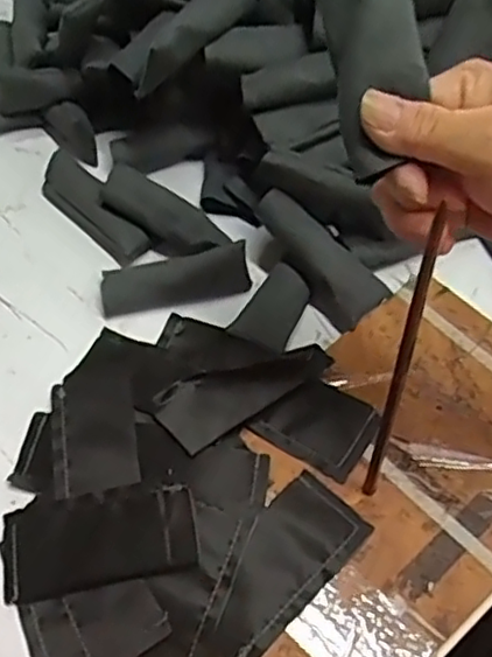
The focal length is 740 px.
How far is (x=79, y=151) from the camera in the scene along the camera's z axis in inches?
24.26

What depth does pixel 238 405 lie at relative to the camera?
45.4cm

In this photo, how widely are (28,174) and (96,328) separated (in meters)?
0.17

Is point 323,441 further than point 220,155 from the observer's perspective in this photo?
No

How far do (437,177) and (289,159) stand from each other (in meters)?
0.20

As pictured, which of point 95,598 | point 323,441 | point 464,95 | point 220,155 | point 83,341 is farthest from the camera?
point 220,155

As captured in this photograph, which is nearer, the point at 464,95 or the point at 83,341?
the point at 464,95

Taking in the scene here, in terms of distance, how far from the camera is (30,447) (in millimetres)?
463

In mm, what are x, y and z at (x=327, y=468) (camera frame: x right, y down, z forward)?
(50, 86, 448)

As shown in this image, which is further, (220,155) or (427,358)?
(220,155)

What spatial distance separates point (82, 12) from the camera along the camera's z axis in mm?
557

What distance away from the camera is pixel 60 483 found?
44.0cm

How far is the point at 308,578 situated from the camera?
0.41m

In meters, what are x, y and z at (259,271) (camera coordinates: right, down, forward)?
(0.010, -0.041, 0.548)

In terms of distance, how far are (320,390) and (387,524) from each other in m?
0.09

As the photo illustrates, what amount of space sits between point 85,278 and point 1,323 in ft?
0.23

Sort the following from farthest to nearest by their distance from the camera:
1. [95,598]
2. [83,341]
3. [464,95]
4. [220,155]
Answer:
[220,155]
[83,341]
[95,598]
[464,95]

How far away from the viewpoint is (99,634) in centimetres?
39.3

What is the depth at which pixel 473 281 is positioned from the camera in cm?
53.5

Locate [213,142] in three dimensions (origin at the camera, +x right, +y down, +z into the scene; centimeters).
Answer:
(-2.6, -14.5, 60.2)

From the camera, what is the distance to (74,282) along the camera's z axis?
0.55m

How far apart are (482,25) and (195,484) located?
1.142 ft

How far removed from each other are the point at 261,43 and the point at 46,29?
0.702 feet
